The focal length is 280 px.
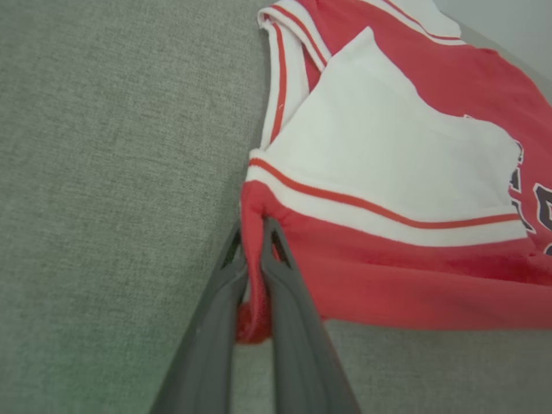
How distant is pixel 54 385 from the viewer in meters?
0.07

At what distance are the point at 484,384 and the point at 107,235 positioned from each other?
7.85 inches

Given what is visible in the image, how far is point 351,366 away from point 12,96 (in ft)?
0.56

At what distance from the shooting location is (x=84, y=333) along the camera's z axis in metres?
0.08

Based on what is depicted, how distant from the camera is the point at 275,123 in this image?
133 millimetres

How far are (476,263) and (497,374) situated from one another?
64 millimetres

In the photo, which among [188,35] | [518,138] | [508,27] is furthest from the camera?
[508,27]

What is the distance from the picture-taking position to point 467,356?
15.2 cm

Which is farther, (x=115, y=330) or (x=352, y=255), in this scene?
(x=352, y=255)

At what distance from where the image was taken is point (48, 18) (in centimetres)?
10.5

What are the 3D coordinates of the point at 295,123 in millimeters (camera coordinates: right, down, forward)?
(9, -40, 134)

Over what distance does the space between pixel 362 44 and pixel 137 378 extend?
0.20 metres

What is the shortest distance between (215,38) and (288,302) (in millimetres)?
133

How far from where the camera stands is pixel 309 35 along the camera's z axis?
0.16 meters

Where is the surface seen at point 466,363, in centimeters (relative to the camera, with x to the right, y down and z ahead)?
(9.8, 8.1, 15.1)

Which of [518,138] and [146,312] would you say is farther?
[518,138]

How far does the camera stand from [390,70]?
18.0cm

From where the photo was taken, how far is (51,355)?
0.252 feet

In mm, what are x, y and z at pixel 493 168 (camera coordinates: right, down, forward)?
(139, -25, 187)

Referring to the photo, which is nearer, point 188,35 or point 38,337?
point 38,337

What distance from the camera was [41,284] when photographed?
3.16 inches

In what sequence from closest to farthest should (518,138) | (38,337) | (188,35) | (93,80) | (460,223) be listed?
(38,337)
(93,80)
(188,35)
(460,223)
(518,138)

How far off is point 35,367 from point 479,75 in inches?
12.55
